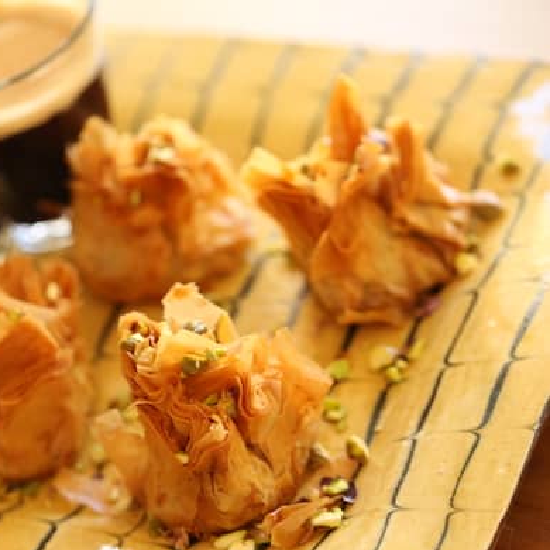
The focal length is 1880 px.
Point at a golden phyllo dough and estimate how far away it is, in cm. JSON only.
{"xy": [367, 213], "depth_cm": 45.1}
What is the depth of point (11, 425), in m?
0.448
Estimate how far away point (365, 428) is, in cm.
43.6
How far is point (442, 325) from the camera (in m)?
0.445
